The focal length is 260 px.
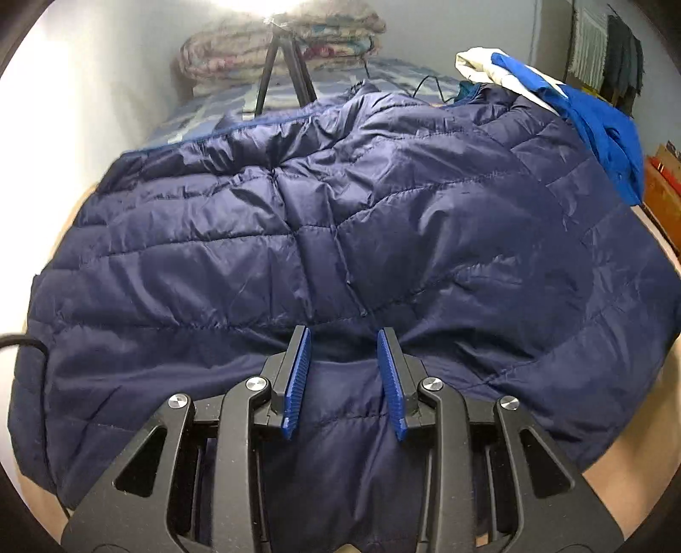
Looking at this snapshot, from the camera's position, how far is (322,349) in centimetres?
11.8

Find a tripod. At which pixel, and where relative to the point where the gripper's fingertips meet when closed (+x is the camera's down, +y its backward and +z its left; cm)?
(299, 72), offset (-34.5, -18.7, 6.3)

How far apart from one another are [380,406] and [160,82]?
3.198 feet

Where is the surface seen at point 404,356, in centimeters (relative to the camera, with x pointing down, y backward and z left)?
(3.2, -9.3, -2.4)

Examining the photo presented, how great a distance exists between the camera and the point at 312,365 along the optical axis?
0.110 meters

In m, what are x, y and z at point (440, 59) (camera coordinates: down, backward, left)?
(-1.208, -1.043, -0.574)

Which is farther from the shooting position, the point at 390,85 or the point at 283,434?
the point at 390,85

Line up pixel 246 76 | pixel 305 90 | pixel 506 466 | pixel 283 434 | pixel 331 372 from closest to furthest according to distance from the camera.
pixel 506 466
pixel 283 434
pixel 331 372
pixel 305 90
pixel 246 76

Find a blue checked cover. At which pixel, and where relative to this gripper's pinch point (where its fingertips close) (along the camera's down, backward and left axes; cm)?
(204, 114), offset (-40.0, -34.1, 31.5)

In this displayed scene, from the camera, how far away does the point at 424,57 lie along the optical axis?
103.8cm

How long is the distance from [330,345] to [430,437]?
6.6cm

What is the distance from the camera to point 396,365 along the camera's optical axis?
87 mm

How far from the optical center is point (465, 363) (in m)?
0.102

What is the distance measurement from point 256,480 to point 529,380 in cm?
11.1

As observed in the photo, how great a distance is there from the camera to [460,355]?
0.340 ft

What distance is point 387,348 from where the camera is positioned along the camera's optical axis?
0.098 metres

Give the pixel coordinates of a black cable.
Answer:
(27, 338)

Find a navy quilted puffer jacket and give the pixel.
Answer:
(340, 221)

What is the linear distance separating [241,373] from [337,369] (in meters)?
0.043

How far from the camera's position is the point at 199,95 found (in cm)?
66.2

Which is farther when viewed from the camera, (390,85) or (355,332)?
(390,85)
